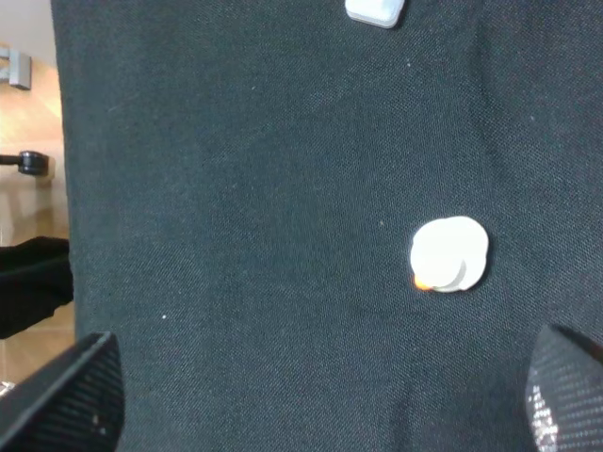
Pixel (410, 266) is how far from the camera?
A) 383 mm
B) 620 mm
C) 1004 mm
A
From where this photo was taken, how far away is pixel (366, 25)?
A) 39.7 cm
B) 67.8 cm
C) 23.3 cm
A
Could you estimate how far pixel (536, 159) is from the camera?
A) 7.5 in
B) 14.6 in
B
